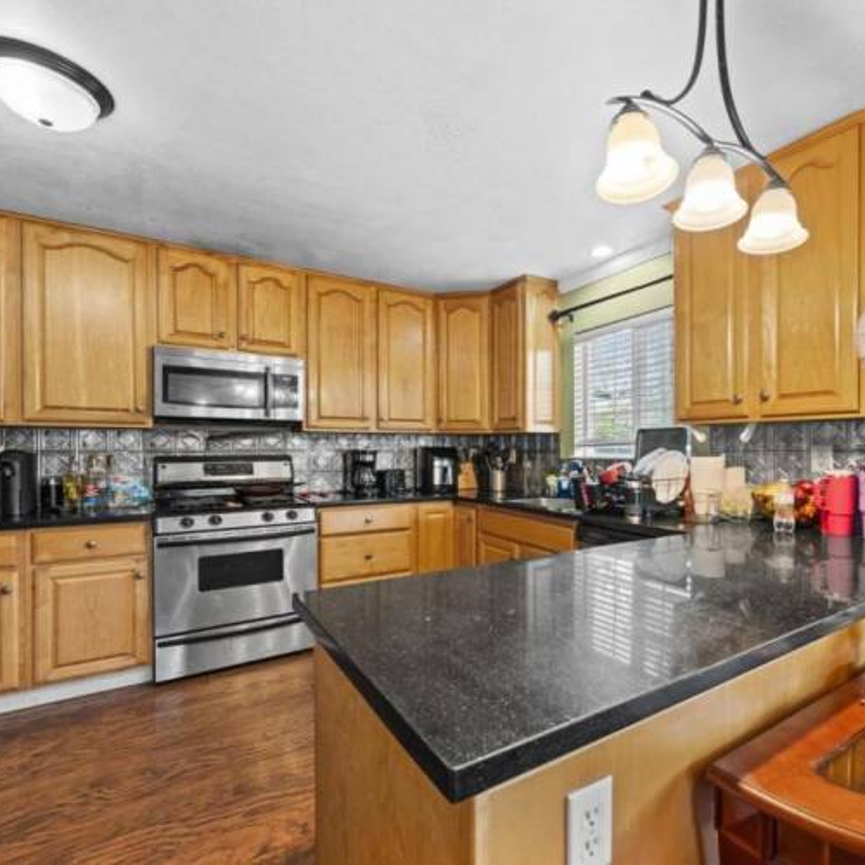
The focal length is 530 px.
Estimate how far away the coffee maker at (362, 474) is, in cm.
373.4
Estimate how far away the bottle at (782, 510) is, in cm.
189.9
